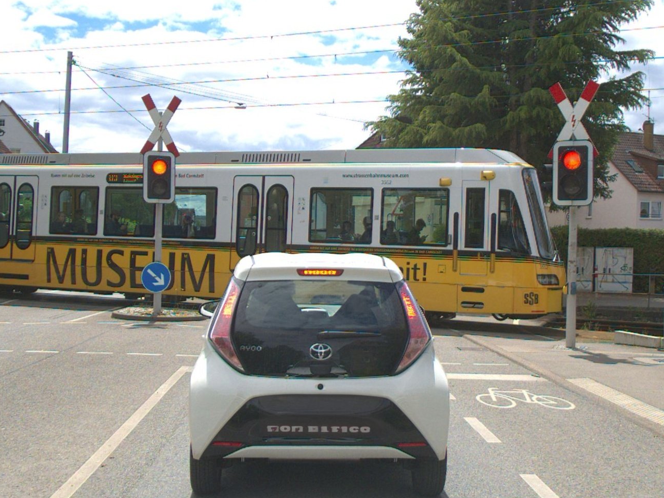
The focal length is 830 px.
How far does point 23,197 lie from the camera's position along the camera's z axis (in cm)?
2160

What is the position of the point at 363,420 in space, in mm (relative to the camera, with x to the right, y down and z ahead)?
(192, 1005, 5135)

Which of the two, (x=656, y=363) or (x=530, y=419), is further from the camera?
(x=656, y=363)

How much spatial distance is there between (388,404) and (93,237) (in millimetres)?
17009

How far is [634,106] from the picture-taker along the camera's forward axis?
2672 centimetres

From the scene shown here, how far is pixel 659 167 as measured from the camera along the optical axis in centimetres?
5978

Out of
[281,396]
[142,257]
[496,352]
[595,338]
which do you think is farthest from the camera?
[142,257]

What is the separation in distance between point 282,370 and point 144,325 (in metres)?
12.0

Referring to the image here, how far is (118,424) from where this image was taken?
283 inches

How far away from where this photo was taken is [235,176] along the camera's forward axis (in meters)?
19.3

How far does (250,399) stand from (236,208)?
1653 cm

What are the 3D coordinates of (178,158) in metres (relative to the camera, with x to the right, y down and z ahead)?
(-3.20, -1.79, 17.23)

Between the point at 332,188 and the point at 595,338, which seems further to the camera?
the point at 332,188

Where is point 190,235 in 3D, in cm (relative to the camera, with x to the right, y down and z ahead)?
(-374, -33, 2194)

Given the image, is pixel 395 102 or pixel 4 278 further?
pixel 395 102

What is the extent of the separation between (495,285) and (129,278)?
894 cm

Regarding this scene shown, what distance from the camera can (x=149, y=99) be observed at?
17003 millimetres

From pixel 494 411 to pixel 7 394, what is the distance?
480 cm

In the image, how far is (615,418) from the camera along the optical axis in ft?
25.7

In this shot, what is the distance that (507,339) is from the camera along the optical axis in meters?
15.0

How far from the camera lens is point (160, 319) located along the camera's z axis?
16.7 metres

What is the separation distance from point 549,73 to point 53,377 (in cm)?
1997

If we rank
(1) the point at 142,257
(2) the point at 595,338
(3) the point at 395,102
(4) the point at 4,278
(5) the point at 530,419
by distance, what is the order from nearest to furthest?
(5) the point at 530,419 → (2) the point at 595,338 → (1) the point at 142,257 → (4) the point at 4,278 → (3) the point at 395,102
